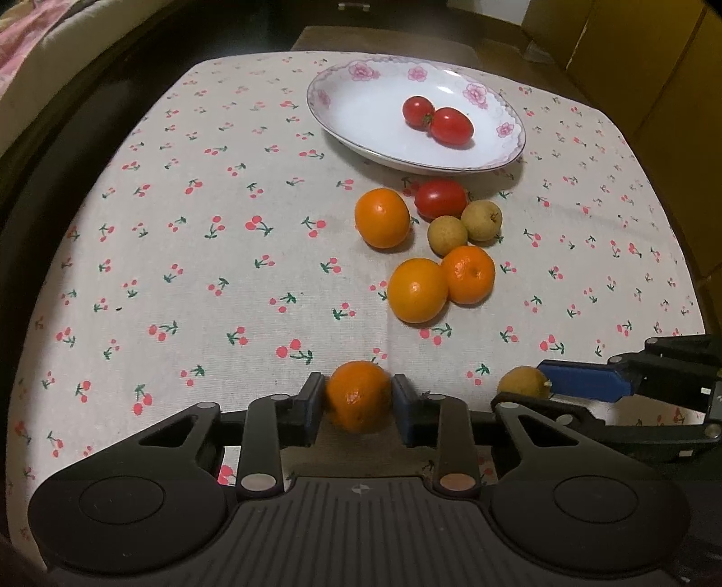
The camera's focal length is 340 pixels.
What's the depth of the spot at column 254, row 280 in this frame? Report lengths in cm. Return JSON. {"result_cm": 19.4}
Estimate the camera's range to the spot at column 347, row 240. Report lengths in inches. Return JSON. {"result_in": 8.4}
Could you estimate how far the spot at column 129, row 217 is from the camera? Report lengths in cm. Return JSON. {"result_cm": 20.4}
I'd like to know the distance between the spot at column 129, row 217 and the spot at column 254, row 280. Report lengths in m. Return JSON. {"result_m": 0.121}
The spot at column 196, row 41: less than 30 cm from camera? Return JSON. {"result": false}
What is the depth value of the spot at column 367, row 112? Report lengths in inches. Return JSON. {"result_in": 10.4}
